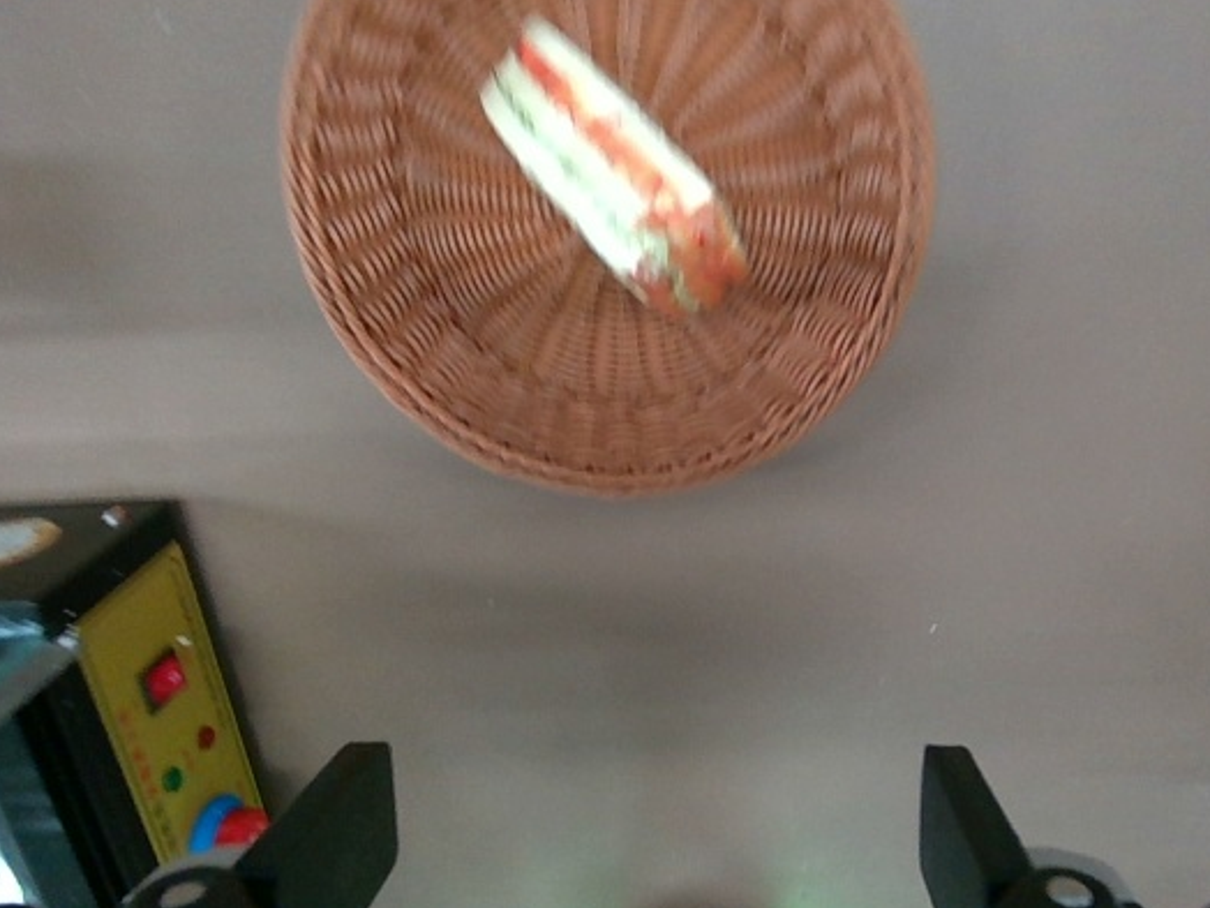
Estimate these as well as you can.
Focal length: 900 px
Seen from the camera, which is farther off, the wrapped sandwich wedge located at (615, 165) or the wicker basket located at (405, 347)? The wicker basket.
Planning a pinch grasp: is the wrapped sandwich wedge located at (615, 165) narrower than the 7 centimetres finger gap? Yep.
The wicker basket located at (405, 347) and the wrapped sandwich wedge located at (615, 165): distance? 0.156 metres.
